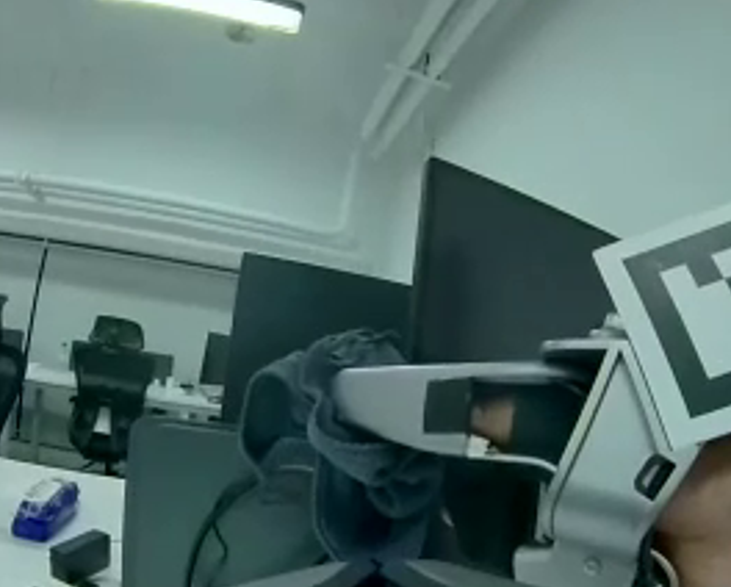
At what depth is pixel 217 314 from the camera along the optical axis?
3.364 m

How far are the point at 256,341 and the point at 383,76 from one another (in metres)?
3.012

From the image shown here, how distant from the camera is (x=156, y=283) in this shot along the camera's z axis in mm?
3268

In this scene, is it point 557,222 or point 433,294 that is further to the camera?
point 557,222

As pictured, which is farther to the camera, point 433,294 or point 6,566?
point 6,566

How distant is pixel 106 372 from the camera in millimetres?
2292

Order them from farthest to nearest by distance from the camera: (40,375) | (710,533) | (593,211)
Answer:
(40,375) > (593,211) > (710,533)

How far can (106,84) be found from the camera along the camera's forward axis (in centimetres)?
293.8

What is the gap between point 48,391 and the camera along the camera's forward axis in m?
2.815

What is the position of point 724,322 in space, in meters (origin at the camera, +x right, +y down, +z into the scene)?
(0.096, 0.004, 0.092)

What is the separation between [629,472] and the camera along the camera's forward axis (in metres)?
0.093

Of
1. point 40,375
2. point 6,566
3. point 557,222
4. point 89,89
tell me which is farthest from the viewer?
point 89,89

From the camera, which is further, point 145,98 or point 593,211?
point 145,98

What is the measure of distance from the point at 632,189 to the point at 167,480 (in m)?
1.389

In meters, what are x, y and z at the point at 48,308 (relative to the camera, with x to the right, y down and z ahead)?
(-2.625, 0.047, 3.011)

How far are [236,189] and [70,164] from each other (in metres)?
1.317

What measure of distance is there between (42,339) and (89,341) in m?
1.231

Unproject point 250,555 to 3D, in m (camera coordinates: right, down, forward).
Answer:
(-0.104, 0.228, 0.317)

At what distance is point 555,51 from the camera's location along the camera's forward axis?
172.2 centimetres

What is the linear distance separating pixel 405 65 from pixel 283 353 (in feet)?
7.447

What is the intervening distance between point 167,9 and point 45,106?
1.280 meters

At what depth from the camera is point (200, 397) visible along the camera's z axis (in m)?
2.654

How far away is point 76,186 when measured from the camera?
2.577m
